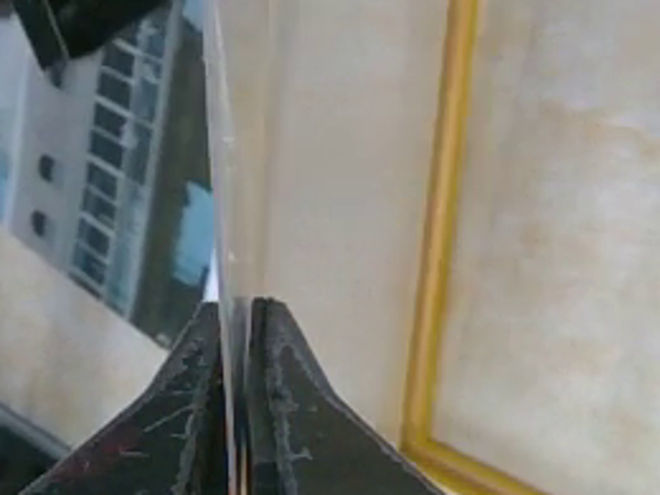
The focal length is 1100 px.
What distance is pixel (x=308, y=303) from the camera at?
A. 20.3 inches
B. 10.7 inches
A
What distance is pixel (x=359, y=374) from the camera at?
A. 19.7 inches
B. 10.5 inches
A
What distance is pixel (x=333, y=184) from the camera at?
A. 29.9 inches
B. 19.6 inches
B
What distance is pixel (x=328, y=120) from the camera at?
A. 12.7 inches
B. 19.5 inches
B
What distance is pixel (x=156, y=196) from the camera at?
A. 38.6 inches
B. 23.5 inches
B
